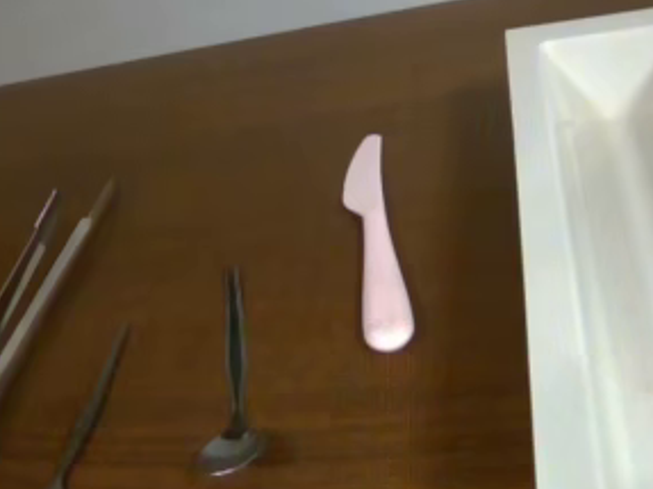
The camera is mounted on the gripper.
| point 189,199 depth estimate | 44.5 centimeters |
| straight-line distance point 189,199 to point 569,481 | 30.3 centimeters |
| point 569,481 distance from lens | 19.2 centimeters |
| distance camera to point 208,53 | 60.8 centimeters |
| Distance (point 535,28, point 208,53) | 31.1 centimeters |
| point 535,28 distance to camera | 38.4 centimeters |
| point 76,344 camera range | 36.9 centimeters |
